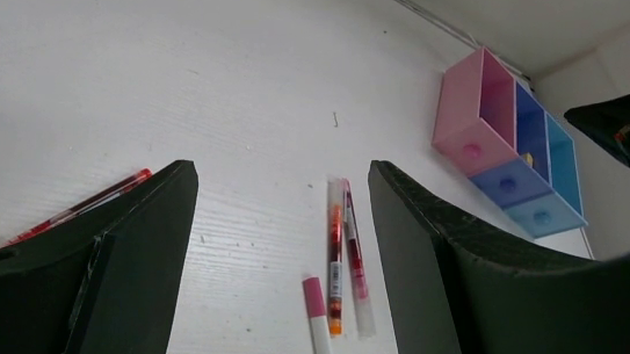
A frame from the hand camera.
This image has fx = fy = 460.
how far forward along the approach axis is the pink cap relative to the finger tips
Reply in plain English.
That'd be 44mm.

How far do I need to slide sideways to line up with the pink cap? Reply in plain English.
Probably 17mm to the right.

